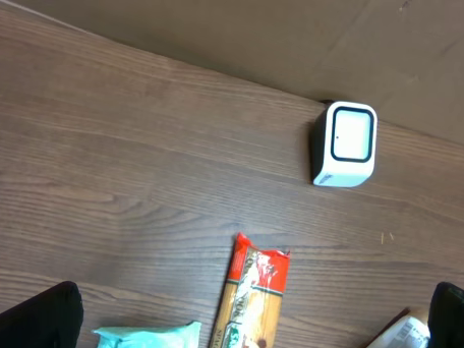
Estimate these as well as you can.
[request] Which vertical adjustment, up or down in the camera picture, aims the jaws straight at the orange-ended packet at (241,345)? Reply in plain English.
[reply] Down, in the camera frame.
[request] What's the left-right separation from the fingertips to the orange-ended packet? Reply in plain English.
[reply] About 1.3cm to the left, I think.
[request] How far forward along the approach axis does the orange-ended packet sit relative to the gripper's fingertips? Reply in plain English.
[reply] Close to 22.2cm.
